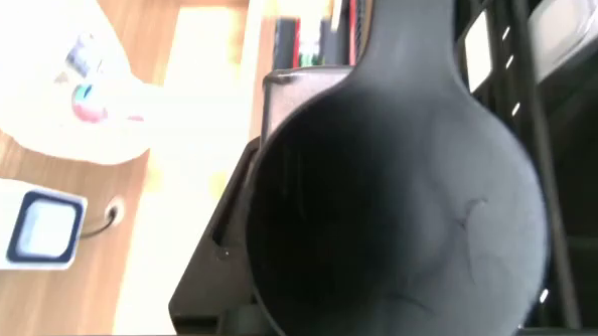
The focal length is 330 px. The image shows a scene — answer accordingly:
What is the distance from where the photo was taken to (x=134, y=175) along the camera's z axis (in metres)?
0.62

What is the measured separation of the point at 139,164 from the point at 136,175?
0.074ft

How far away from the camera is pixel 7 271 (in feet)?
1.25

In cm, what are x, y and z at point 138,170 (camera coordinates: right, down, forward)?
(-30.9, 0.4, 62.3)

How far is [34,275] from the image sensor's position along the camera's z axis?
0.42 meters

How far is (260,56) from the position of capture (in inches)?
21.53

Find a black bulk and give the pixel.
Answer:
(394, 184)

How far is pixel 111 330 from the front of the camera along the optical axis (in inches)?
21.61

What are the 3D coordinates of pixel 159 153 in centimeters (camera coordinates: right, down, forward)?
(-27.3, -2.9, 63.4)

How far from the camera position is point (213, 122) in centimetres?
64.3

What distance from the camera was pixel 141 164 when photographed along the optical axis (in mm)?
628

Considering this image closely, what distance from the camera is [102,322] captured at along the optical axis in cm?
55.1
